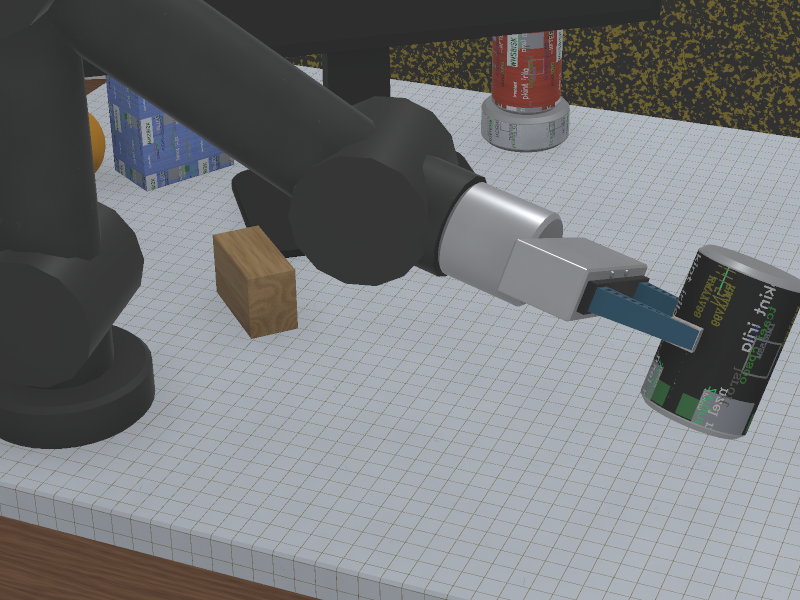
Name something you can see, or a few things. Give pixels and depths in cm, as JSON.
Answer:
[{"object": "can", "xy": [728, 345], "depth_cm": 110.0}]

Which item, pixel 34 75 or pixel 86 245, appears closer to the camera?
pixel 34 75

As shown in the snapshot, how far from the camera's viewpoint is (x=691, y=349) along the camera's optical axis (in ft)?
3.613

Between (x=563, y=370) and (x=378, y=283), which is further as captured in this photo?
(x=563, y=370)

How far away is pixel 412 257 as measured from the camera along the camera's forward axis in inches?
46.84

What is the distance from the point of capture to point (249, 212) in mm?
1530

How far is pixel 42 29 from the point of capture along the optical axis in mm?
1105

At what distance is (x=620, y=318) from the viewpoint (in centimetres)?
110.7

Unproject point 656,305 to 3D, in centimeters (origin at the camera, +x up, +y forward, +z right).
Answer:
(-0.4, 119.4, 17.6)

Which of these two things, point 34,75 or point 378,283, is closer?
point 34,75

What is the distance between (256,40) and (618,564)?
0.420 meters

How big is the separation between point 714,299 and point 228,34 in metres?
0.360

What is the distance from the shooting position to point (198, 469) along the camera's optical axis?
47.26 inches

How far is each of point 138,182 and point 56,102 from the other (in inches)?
18.46

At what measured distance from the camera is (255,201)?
61.01 inches

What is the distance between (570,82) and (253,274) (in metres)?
0.606

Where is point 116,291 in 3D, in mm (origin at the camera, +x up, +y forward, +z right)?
(6, 1220, -198)

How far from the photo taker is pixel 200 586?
2328mm
